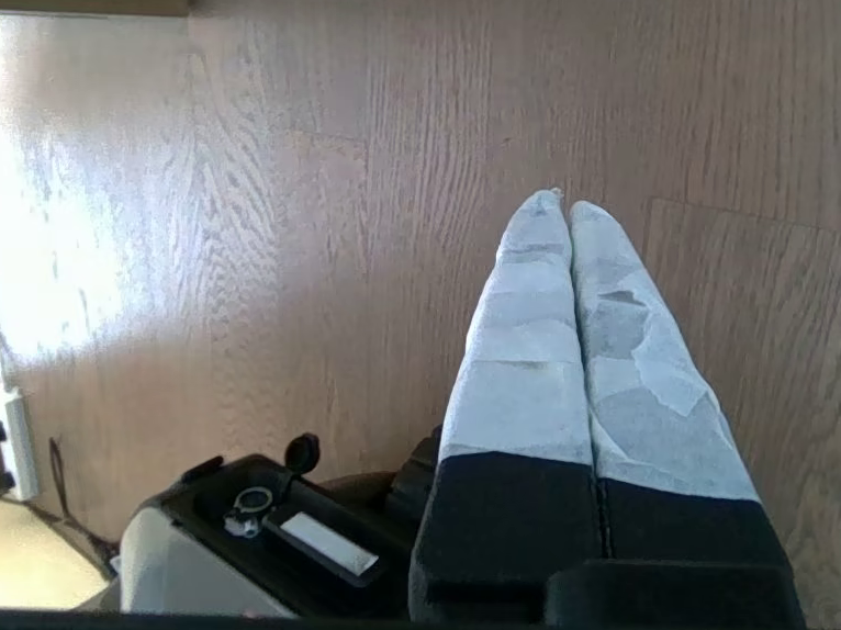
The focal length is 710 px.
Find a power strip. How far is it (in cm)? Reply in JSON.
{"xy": [8, 403], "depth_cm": 122.6}
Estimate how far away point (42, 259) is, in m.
1.072
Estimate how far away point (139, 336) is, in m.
0.939
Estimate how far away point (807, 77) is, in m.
0.397
